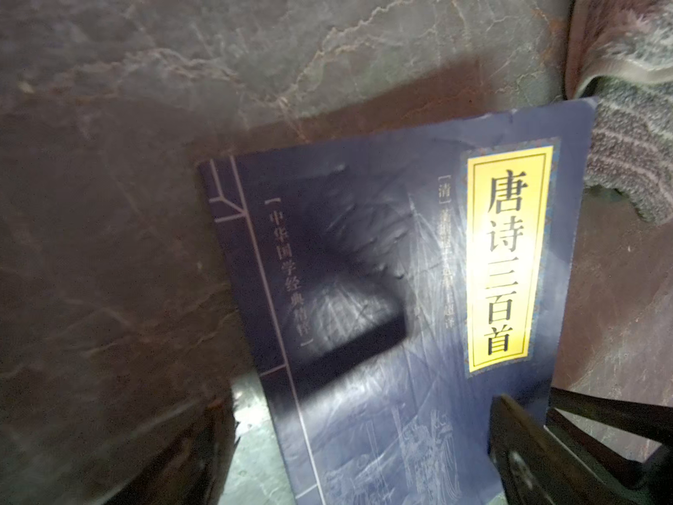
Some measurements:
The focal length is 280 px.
Query: Suppose the book at x=398, y=240 gets packed so it sits right over the yellow title label at x=507, y=179. In the photo, does the book at x=398, y=240 move right or left?
Result: Right
Query: If the right side of the image is trimmed away right up to the gripper, is the yellow title label at x=507, y=179 removed?
Result: Yes
